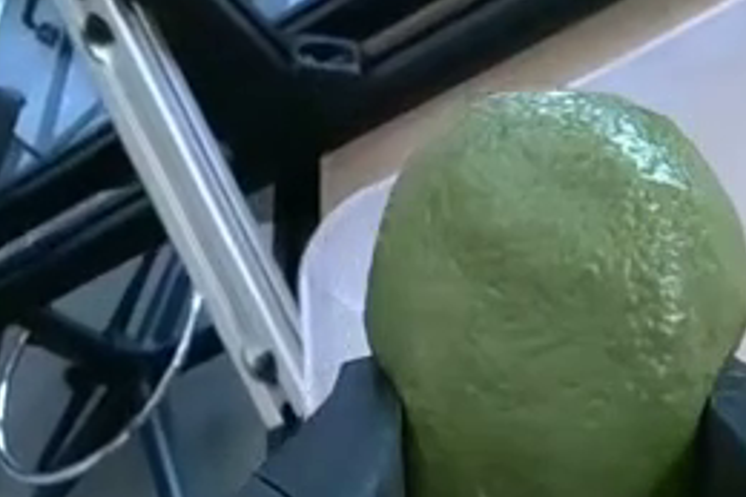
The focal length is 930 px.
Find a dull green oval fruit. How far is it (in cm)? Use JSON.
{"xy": [558, 386], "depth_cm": 8.9}
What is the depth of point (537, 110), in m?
0.102
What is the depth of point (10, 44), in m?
2.782
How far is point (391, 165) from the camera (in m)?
0.334
